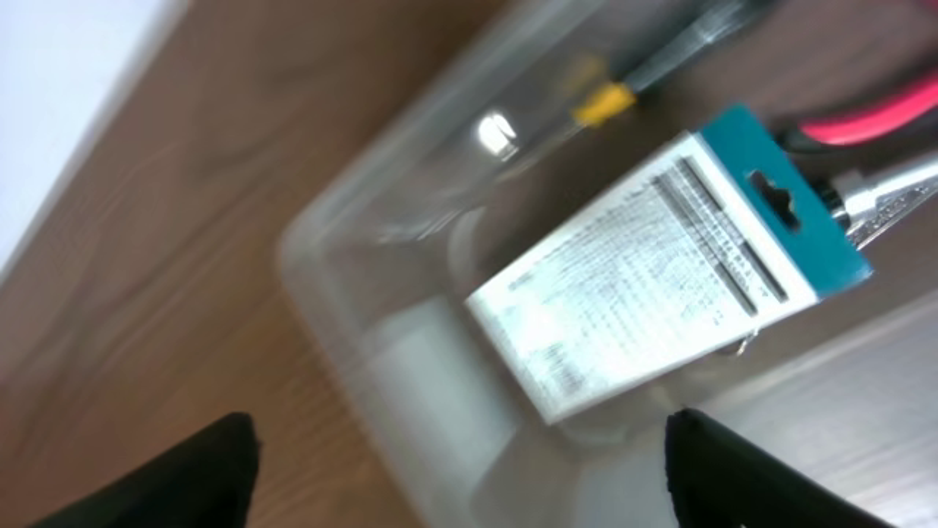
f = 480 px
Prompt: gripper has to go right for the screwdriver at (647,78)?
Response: yes

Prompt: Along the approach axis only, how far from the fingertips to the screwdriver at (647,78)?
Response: Estimated 17.0 centimetres.

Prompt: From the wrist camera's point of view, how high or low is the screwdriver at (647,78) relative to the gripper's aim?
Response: Move 5.2 centimetres up.

